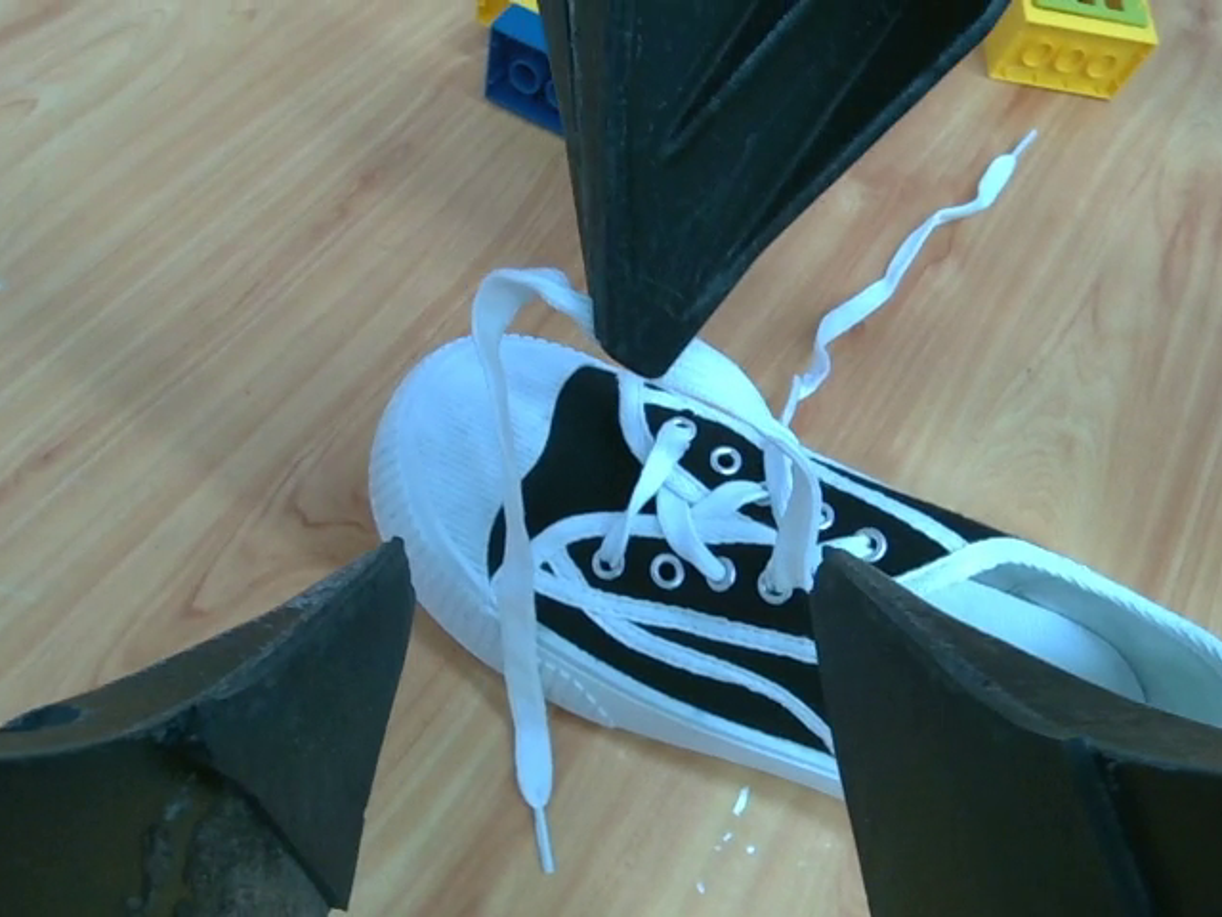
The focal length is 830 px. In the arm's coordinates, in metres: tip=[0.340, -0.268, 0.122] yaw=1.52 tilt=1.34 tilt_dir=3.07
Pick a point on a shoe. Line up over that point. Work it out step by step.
Shoe: at (625, 600)
Spot straight below the gripper: (580, 654)
Error right in the picture ≈ 0.010 m
Error up in the picture ≈ 0.012 m
Picture right, in the arm's axes = (cos(yaw), sin(yaw)) = (cos(1.52), sin(1.52)) = (0.051, 0.999)
Picture up, in the arm's axes = (-sin(yaw), cos(yaw)) = (-0.999, 0.051)
Move = error right × picture right + error up × picture up = 0.010 × (0.051, 0.999) + 0.012 × (-0.999, 0.051) = (-0.011, 0.011) m
New position = tip + move = (0.340, -0.268) + (-0.011, 0.011) = (0.329, -0.257) m
Distance to move = √((-0.011)² + 0.011²) = 0.016 m
Lined up to begin with (within 0.02 m)? 0.016 < 0.02, so yes
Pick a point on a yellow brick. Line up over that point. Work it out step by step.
Yellow brick: at (1053, 48)
Spot straight below the gripper: (580, 654)
Error right in the picture ≈ 0.209 m
Error up in the picture ≈ 0.286 m
Picture right, in the arm's axes = (cos(yaw), sin(yaw)) = (cos(1.52), sin(1.52)) = (0.051, 0.999)
Picture up, in the arm's axes = (-sin(yaw), cos(yaw)) = (-0.999, 0.051)
Move = error right × picture right + error up × picture up = 0.209 × (0.051, 0.999) + 0.286 × (-0.999, 0.051) = (-0.275, 0.223) m
New position = tip + move = (0.340, -0.268) + (-0.275, 0.223) = (0.065, -0.045) m
Distance to move = √((-0.275)² + 0.223²) = 0.354 m
Lined up to begin with (within 0.02 m)? 0.354 ≥ 0.02, so no
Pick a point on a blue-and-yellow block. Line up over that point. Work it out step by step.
Blue-and-yellow block: at (518, 48)
Spot straight below the gripper: (580, 654)
Error right in the picture ≈ -0.031 m
Error up in the picture ≈ 0.228 m
Picture right, in the arm's axes = (cos(yaw), sin(yaw)) = (cos(1.52), sin(1.52)) = (0.051, 0.999)
Picture up, in the arm's axes = (-sin(yaw), cos(yaw)) = (-0.999, 0.051)
Move = error right × picture right + error up × picture up = -0.031 × (0.051, 0.999) + 0.228 × (-0.999, 0.051) = (-0.229, -0.019) m
New position = tip + move = (0.340, -0.268) + (-0.229, -0.019) = (0.111, -0.287) m
Distance to move = √((-0.229)² + (-0.019)²) = 0.230 m
Lined up to begin with (within 0.02 m)? 0.230 ≥ 0.02, so no
